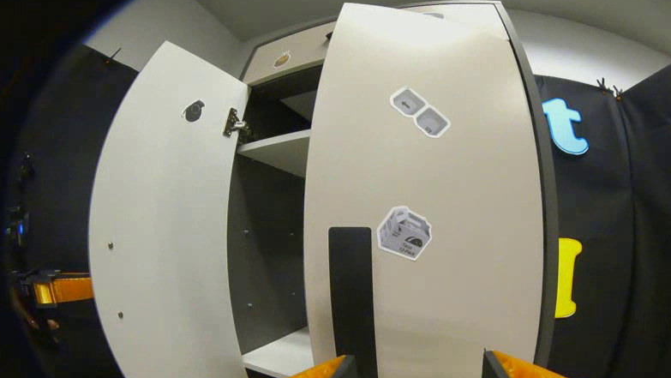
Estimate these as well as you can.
From the camera's point of view, which is nearer: the spot at pixel (463, 162) or the spot at pixel (620, 237)?
1) the spot at pixel (463, 162) 2) the spot at pixel (620, 237)
Answer:
1
How far into the scene is the spot at pixel (298, 56), counting from the camera?
1) 0.229 meters 2) 0.476 meters
Answer:
2
What's the distance from my viewpoint to the spot at pixel (542, 356)?
1) 0.350 meters 2) 0.176 meters 3) 0.694 meters
Answer:
2
Camera distance of the spot at pixel (423, 157)?
1) 0.278 meters 2) 0.504 meters
Answer:
1
How far is the spot at pixel (270, 190) from me, looking through this camera?
1) 0.590 meters 2) 1.194 meters 3) 0.144 meters 4) 0.292 meters
Answer:
1
I'd like the distance from the camera to the spot at pixel (648, 242).
1) 0.909 meters 2) 0.443 meters 3) 0.105 meters 4) 0.216 meters
Answer:
2
Distance, the spot at pixel (542, 356) to the spot at pixel (270, 190)?
1) 0.326 meters 2) 1.038 meters 3) 0.183 meters 4) 0.582 meters
Answer:
4
